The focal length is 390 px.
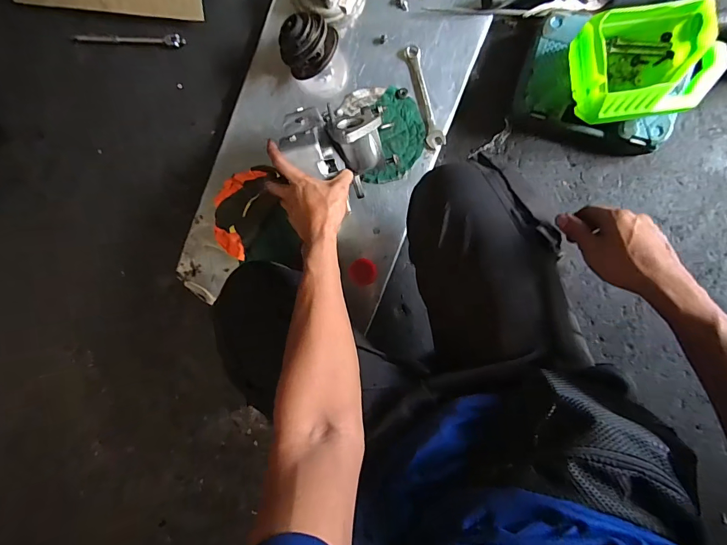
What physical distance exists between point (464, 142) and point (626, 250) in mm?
432

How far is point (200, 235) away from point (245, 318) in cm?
29.1

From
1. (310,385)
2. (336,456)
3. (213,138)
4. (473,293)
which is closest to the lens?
(336,456)

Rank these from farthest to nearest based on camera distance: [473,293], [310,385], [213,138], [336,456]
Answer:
[213,138], [473,293], [310,385], [336,456]

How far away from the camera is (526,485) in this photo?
344 mm

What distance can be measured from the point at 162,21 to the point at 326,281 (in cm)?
74.2

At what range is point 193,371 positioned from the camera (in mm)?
847

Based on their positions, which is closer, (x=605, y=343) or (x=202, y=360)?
(x=605, y=343)

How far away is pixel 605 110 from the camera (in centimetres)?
62.2

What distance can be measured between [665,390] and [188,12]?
1.185 metres

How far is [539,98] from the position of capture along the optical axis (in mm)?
706

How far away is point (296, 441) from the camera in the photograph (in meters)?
0.353

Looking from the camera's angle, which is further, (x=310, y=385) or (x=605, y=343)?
(x=605, y=343)

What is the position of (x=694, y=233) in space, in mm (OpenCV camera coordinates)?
(616, -72, 726)

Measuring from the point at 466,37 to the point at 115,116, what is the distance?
0.747 m

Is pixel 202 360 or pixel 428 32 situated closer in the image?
pixel 428 32

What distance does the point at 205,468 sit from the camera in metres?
0.832

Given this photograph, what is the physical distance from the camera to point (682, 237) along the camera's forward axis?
0.726 meters

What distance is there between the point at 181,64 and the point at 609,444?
0.977m

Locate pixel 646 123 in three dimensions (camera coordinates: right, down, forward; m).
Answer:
(0.494, -0.259, 0.681)

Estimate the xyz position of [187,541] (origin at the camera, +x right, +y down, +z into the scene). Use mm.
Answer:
(-370, 566, 821)

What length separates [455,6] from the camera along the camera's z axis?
0.740 metres

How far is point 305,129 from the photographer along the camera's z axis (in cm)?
61.7
